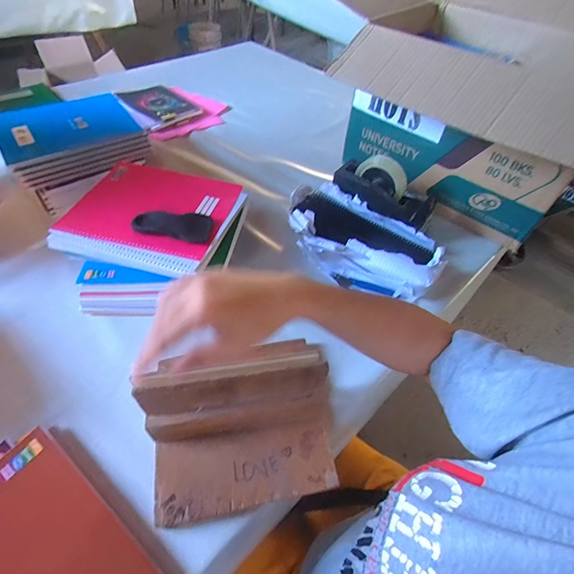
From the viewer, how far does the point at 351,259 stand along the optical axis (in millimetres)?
629

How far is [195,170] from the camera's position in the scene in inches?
31.00

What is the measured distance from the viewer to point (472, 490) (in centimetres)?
25.1

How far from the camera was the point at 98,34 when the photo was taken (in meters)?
1.985

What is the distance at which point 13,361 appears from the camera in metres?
0.495

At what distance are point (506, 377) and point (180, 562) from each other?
36.7 centimetres

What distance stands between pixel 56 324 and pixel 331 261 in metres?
0.459

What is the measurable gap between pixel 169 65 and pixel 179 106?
14.21 inches

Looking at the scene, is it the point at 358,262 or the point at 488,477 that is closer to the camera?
the point at 488,477

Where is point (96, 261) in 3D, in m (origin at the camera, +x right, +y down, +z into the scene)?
(-0.295, -0.040, 0.535)

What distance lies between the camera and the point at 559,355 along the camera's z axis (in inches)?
61.16

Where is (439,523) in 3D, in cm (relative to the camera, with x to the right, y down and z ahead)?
(10.8, 16.9, 24.6)

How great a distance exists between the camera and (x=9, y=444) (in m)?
0.415

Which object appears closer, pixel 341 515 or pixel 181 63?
pixel 341 515

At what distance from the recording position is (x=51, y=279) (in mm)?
583

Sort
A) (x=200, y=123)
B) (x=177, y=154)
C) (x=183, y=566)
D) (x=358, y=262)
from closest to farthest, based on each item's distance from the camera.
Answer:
(x=183, y=566)
(x=358, y=262)
(x=177, y=154)
(x=200, y=123)

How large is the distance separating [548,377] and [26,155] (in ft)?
2.732

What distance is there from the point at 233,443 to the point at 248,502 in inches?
2.60

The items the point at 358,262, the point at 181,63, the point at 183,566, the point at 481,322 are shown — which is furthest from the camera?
the point at 481,322

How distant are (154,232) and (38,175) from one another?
30.3 centimetres

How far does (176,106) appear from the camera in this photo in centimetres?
93.6

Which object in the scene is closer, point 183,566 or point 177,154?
point 183,566

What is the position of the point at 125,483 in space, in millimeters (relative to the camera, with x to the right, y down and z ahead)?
(-188, 229, 403)
